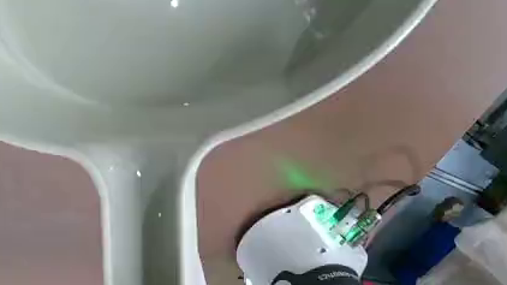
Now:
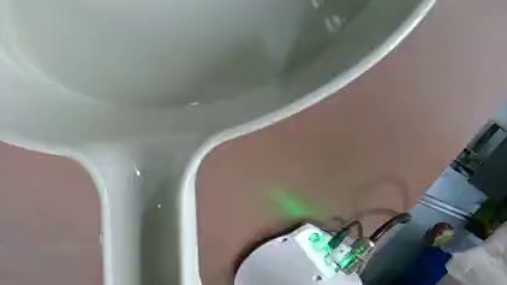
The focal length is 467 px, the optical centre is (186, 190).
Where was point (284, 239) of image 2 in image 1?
[287, 211]
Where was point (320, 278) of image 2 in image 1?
[324, 250]
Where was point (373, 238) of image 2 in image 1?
[380, 210]
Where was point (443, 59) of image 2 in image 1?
[461, 22]
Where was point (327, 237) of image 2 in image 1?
[332, 209]
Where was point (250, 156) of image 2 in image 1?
hidden
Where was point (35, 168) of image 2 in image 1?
hidden
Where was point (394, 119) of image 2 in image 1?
[406, 86]
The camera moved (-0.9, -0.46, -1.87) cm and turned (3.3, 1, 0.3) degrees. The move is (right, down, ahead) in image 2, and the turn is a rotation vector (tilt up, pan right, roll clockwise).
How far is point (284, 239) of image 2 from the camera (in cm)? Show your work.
Match in image 1: (287, 211)
Lens distortion: small
Corrected for the turn = (287, 211) rotated by (-3.3, -1, -0.3) degrees = (279, 237)
Disparity in x = 279 − 284 = -5 px, too small to triangulate
Estimated depth ≈ 68.3 cm
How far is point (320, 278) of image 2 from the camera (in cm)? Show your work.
Match in image 1: (324, 250)
Lens distortion: small
Corrected for the turn = (324, 250) rotated by (-3.3, -1, -0.3) degrees = (317, 276)
Disparity in x = 317 − 320 = -3 px, too small to triangulate
Estimated depth ≈ 63.2 cm
